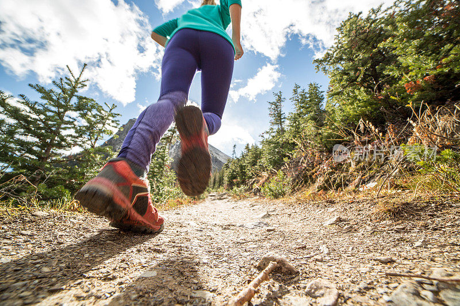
The red running shoe at pixel column 192, row 151 is at a depth of 63.0 cm.
Measured along its longest side, the red running shoe at pixel column 192, row 151 is about 26.0 cm.
